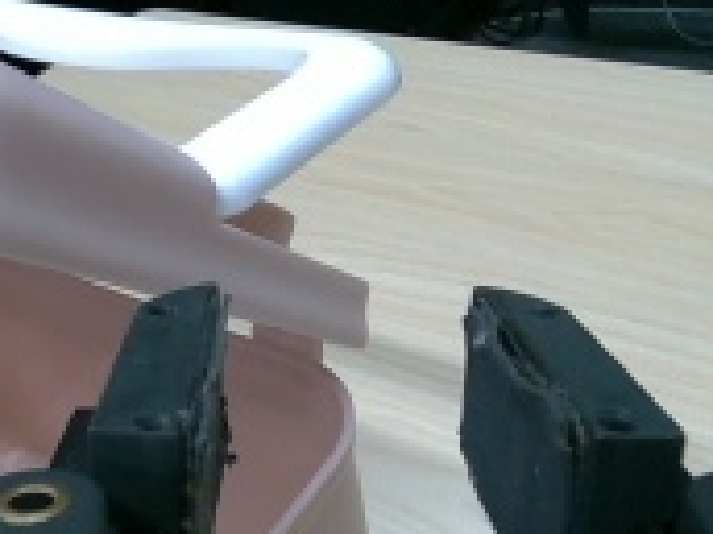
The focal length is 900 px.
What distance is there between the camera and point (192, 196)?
6.33 inches

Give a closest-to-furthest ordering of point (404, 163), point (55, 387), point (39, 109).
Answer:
1. point (39, 109)
2. point (55, 387)
3. point (404, 163)

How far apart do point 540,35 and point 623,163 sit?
1.64 m

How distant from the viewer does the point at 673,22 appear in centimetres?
204.4

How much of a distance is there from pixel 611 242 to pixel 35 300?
0.951ft

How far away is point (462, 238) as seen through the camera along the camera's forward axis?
1.592ft

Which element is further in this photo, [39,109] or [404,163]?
[404,163]

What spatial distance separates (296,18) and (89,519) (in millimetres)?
1851

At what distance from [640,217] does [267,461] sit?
0.918 ft

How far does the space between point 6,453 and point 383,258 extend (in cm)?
21.3

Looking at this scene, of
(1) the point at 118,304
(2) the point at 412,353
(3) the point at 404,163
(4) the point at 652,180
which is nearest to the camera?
(1) the point at 118,304

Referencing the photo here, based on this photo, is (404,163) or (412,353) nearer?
(412,353)

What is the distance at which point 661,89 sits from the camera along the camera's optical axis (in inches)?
22.83

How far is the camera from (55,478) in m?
0.07

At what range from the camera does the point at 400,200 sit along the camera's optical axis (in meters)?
0.52

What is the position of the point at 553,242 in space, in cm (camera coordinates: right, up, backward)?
(9.9, 1.2, -47.4)

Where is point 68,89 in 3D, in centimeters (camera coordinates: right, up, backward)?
(-22.9, 14.1, -69.7)

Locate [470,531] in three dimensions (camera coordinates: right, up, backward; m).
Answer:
(0.042, -0.101, -0.343)

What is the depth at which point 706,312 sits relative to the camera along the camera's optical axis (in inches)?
16.61

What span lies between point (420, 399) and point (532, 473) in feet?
1.04

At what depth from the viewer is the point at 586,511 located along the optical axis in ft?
0.25

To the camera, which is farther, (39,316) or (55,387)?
(55,387)

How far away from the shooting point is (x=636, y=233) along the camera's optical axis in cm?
47.2
